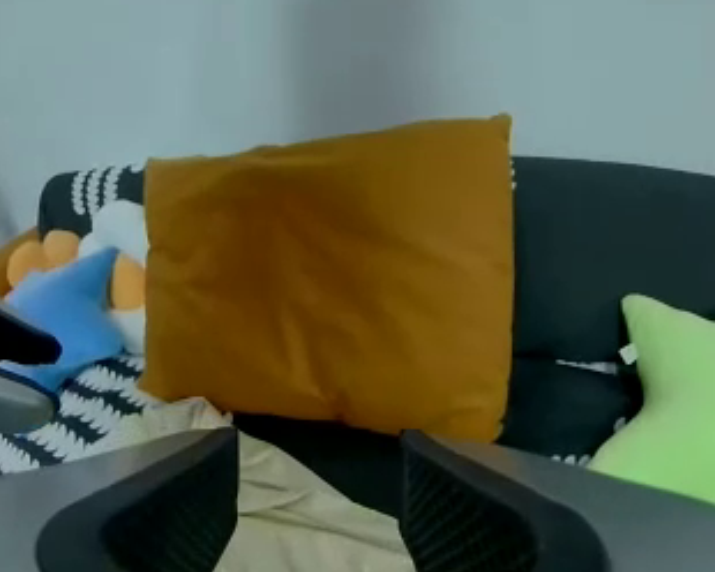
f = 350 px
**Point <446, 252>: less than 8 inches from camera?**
no

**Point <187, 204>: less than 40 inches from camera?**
yes

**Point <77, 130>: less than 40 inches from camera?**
yes

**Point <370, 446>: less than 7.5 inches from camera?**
no

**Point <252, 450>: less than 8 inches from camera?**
no

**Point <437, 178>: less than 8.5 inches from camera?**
no

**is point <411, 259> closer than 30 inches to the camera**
yes

